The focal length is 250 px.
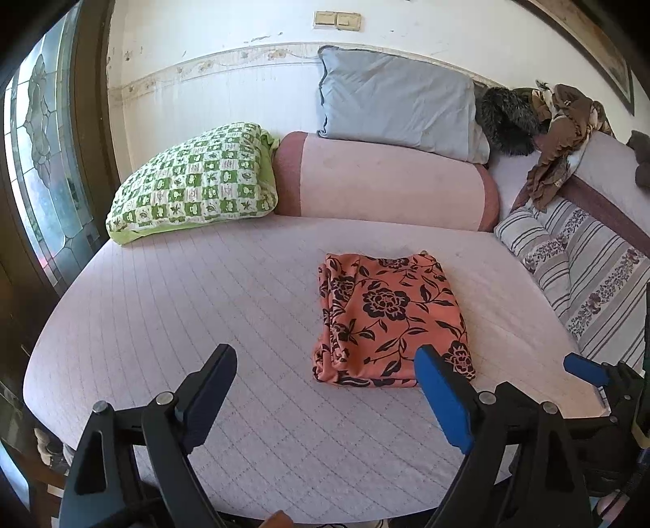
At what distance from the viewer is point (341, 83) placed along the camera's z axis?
25.94 inches

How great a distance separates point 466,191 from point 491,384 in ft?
2.14

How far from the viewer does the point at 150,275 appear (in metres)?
0.49

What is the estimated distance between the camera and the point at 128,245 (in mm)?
583

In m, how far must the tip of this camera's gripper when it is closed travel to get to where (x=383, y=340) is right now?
0.23

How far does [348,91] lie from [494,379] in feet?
2.95

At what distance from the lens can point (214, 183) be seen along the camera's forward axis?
1.922ft

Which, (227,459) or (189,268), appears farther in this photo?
(189,268)

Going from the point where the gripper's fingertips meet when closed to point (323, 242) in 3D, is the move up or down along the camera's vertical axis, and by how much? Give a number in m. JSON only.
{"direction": "up", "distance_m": 0.123}

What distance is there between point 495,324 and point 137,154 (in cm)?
155.8

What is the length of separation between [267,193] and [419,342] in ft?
1.84

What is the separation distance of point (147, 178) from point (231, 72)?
55.1 centimetres

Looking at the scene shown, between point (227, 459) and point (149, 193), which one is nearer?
point (227, 459)

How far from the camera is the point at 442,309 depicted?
380 millimetres

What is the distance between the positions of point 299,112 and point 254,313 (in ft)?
2.59

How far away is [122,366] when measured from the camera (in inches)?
12.24

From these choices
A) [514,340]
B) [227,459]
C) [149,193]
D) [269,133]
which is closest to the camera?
[227,459]

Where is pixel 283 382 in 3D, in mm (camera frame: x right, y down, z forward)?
(-60, 150, 337)

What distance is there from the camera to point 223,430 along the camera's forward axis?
0.27 meters

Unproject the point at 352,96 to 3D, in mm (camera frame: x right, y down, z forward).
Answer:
(94, -615, 682)

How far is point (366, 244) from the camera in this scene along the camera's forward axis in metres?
0.61

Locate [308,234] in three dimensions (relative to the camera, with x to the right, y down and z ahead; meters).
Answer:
(-0.041, -0.113, 0.643)

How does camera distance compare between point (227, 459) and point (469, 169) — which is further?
point (469, 169)

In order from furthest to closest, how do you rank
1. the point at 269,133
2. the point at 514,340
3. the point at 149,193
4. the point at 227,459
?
the point at 269,133 > the point at 149,193 > the point at 514,340 > the point at 227,459

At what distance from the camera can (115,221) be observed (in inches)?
20.42

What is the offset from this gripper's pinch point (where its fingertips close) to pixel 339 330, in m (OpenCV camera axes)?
(0.020, 0.034, 0.197)

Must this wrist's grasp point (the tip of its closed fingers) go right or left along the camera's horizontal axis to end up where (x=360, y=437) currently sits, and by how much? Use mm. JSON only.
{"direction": "right", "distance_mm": 45}
